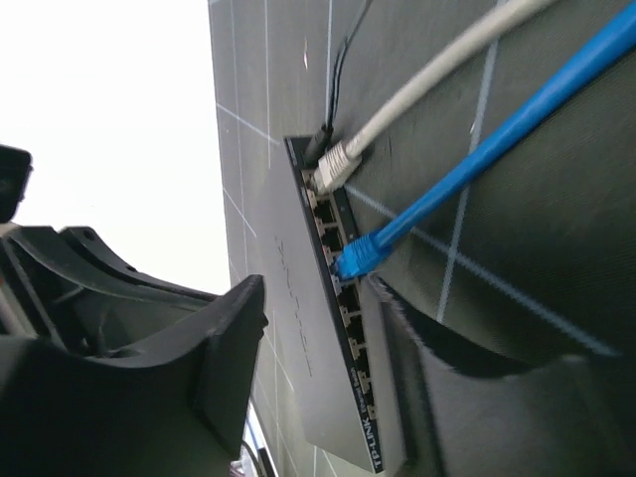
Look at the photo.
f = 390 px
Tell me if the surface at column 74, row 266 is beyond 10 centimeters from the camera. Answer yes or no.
yes
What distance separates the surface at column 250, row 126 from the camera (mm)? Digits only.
341
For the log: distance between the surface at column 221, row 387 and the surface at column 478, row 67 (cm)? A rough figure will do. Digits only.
11
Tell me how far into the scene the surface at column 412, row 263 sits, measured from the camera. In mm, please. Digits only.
149
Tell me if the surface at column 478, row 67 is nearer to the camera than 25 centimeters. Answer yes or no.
yes
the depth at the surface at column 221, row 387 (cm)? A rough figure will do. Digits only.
9
